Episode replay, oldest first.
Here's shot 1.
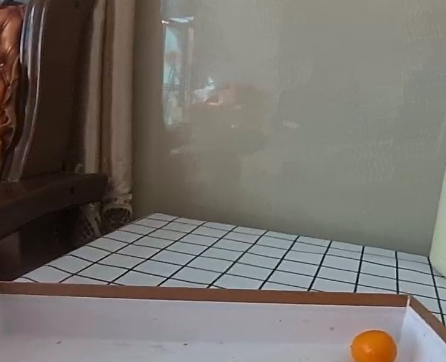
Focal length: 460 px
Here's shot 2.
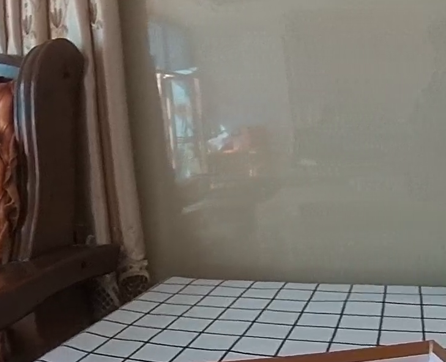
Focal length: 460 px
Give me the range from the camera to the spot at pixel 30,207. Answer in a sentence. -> The spot at pixel 30,207 sits 615mm from the camera.
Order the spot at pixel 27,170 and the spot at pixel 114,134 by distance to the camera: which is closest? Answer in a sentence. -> Looking at the spot at pixel 27,170 and the spot at pixel 114,134, what sits nearer the lens is the spot at pixel 27,170.
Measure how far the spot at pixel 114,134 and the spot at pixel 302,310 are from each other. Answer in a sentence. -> Measured point to point, the spot at pixel 114,134 and the spot at pixel 302,310 are 407mm apart.
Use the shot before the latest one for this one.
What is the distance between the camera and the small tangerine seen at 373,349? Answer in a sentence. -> From where the picture was taken, the small tangerine seen at 373,349 is about 297mm away.
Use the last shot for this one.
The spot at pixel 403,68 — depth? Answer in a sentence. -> Looking through the camera, the spot at pixel 403,68 is about 595mm away.
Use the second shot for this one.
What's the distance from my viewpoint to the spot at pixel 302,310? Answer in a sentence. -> The spot at pixel 302,310 has a depth from the camera of 521mm.
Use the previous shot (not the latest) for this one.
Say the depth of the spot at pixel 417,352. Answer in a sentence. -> Looking through the camera, the spot at pixel 417,352 is about 308mm away.
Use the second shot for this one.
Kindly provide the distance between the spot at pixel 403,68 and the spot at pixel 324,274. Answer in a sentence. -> The distance separating the spot at pixel 403,68 and the spot at pixel 324,274 is roughly 322mm.
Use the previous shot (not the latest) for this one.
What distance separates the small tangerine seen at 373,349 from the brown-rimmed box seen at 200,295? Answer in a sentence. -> From the small tangerine seen at 373,349 to the brown-rimmed box seen at 200,295 it is 134mm.
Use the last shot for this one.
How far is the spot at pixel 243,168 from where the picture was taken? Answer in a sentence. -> Along the camera's viewing axis, the spot at pixel 243,168 is 694mm out.
